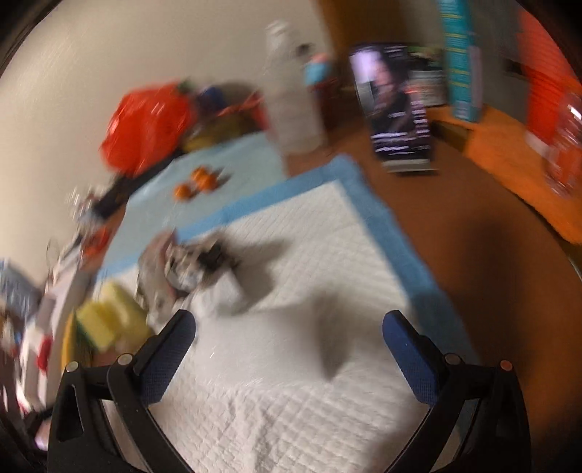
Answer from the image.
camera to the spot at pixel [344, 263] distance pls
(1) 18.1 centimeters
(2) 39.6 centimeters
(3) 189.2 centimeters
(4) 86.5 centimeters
1
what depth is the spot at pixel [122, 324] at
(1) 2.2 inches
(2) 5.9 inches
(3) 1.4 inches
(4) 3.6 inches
2
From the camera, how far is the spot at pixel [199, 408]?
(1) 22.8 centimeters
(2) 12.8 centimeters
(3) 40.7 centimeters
2
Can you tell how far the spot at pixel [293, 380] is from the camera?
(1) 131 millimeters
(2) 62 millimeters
1
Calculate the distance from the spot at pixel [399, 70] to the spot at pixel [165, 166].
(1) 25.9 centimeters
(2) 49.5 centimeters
2
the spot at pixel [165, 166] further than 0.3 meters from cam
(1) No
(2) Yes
2
